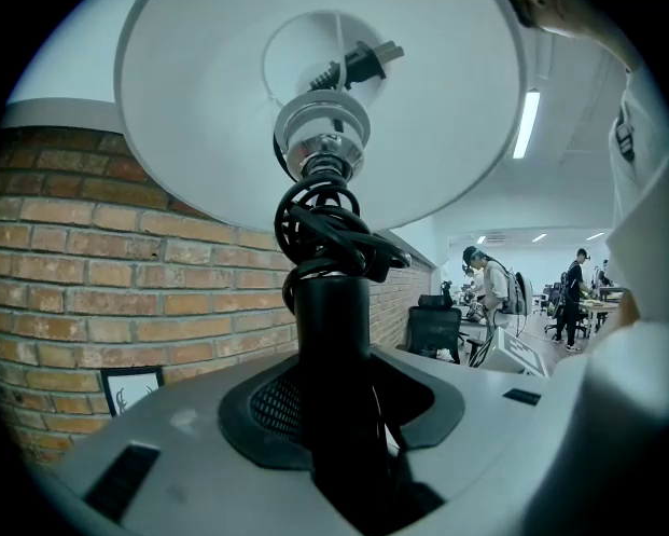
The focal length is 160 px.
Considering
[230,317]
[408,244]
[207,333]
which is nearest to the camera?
[207,333]

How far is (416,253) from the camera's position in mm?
1529

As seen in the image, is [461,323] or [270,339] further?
[461,323]

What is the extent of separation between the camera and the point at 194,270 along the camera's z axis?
0.311 m

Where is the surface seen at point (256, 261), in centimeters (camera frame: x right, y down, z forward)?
(-22.1, -1.9, 43.8)

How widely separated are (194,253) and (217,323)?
17.7cm

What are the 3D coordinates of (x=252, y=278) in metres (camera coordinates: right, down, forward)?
(-0.229, 0.030, 0.426)

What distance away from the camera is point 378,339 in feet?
3.377

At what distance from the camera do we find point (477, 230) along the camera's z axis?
8.024ft

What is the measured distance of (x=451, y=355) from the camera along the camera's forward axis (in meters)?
1.125

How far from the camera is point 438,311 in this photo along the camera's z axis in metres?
1.418

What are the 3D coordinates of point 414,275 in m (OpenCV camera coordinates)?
(0.959, 0.089, 1.839)

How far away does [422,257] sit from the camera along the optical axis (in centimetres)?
172.6

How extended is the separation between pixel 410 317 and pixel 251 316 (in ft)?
5.117

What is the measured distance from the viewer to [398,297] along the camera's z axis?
1350 mm

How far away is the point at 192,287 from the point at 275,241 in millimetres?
263

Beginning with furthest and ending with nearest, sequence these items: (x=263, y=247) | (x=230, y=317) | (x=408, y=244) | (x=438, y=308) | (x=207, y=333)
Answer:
(x=438, y=308) > (x=408, y=244) > (x=263, y=247) > (x=230, y=317) > (x=207, y=333)

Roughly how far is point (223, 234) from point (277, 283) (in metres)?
0.209

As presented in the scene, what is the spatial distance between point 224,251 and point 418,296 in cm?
221.4

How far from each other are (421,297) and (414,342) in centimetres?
49.3

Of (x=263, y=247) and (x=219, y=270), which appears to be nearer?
(x=219, y=270)

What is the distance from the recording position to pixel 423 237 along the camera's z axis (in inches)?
66.37

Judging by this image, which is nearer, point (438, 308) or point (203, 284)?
point (203, 284)
